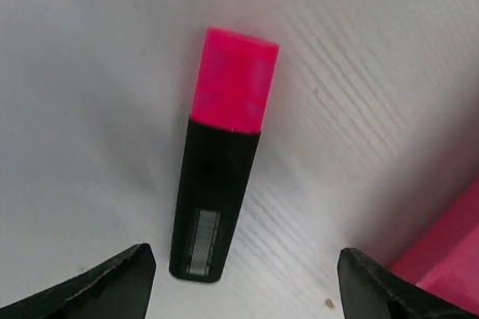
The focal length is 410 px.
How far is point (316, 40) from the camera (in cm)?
15.2
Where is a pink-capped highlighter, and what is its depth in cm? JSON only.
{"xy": [237, 66], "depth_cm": 14.0}
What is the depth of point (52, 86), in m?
0.153
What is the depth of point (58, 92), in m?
0.154
